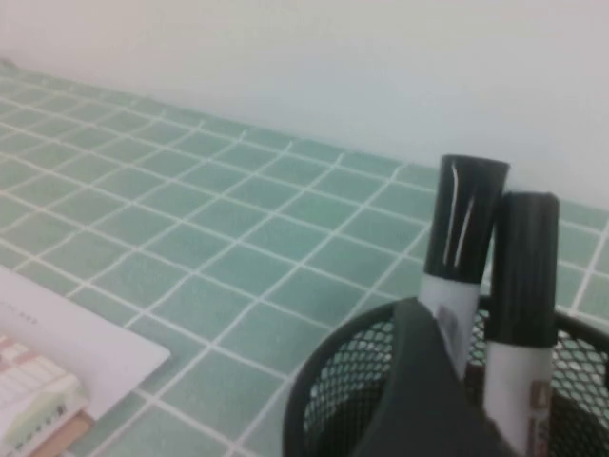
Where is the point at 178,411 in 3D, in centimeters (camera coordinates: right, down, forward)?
(-5.5, 8.2, 26.9)

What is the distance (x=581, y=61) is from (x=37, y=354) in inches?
14.03

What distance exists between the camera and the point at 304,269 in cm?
35.7

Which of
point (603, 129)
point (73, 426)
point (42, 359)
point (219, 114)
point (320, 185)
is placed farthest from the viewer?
point (219, 114)

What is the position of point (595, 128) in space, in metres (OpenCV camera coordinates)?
(0.192, -0.069, 0.374)

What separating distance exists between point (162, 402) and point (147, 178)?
0.244 meters

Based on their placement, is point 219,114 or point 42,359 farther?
point 219,114

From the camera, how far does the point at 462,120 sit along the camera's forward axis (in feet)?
1.384

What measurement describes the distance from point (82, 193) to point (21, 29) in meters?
0.328

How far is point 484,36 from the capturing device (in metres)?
0.383

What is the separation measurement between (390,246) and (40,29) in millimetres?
501

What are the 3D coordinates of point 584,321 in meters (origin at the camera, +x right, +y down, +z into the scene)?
(0.152, 0.046, 0.306)

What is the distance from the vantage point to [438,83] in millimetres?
418

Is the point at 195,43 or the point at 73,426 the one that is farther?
the point at 195,43

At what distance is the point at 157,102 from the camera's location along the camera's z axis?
0.606 m

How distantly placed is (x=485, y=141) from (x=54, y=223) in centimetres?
31.9

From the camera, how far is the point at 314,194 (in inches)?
17.16

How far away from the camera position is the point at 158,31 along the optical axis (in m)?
0.545

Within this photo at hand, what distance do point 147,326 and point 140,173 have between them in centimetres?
19.8

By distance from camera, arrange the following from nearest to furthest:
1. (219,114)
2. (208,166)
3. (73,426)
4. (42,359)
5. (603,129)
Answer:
(73,426) → (42,359) → (603,129) → (208,166) → (219,114)

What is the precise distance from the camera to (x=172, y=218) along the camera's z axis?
0.418 m

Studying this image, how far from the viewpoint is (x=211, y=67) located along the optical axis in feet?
1.742

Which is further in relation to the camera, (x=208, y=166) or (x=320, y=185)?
(x=208, y=166)
